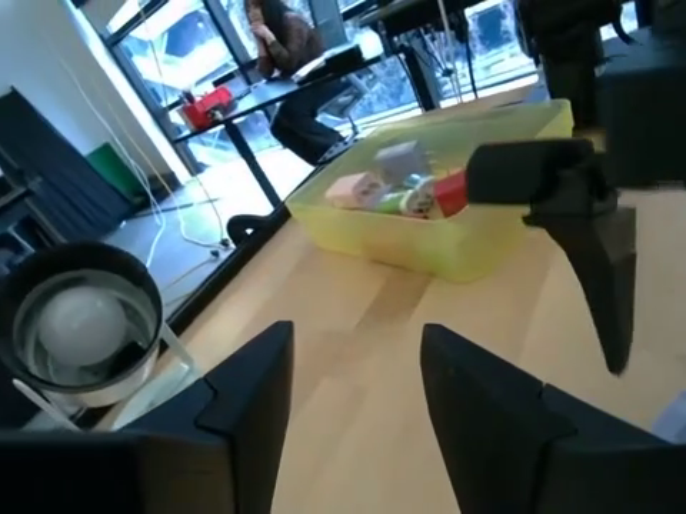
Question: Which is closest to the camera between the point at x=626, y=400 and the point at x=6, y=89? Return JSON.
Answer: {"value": "point at x=626, y=400"}

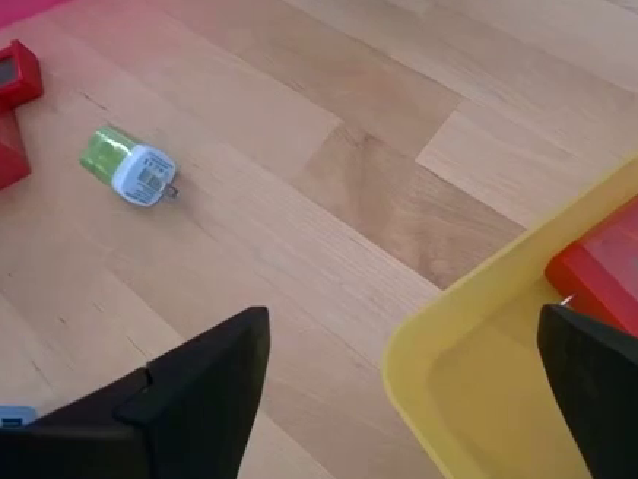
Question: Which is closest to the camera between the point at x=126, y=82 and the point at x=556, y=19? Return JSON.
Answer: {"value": "point at x=556, y=19"}

